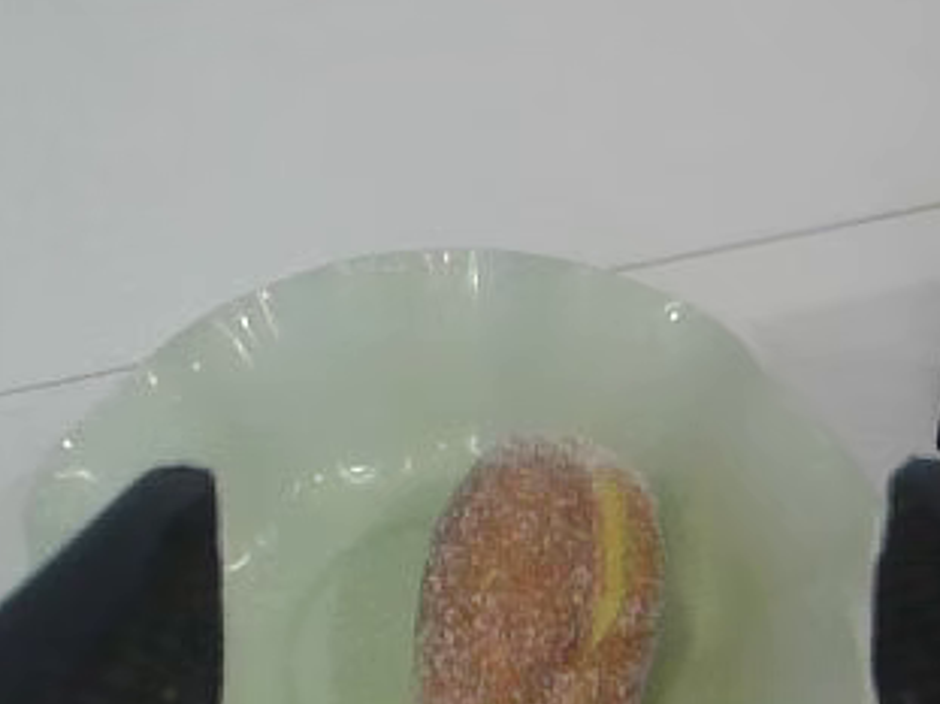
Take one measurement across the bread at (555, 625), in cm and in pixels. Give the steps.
Real size ≈ 5.7 cm
Endpoints: (421, 605), (654, 641)
Size in the image = √((654 − 421)² + (641 − 605)²) = 236 px
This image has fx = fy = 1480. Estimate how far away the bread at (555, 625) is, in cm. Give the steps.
Distance = focal length × real size ÷ size in the image = 1480 × 5.7 ÷ 236 = 35.7 cm
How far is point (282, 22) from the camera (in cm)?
65.6
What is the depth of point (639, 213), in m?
0.560
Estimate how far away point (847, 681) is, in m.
0.352
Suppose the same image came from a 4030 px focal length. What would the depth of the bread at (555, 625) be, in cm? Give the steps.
Distance = focal length × real size ÷ size in the image = 4030 × 5.7 ÷ 236 = 97.3 cm
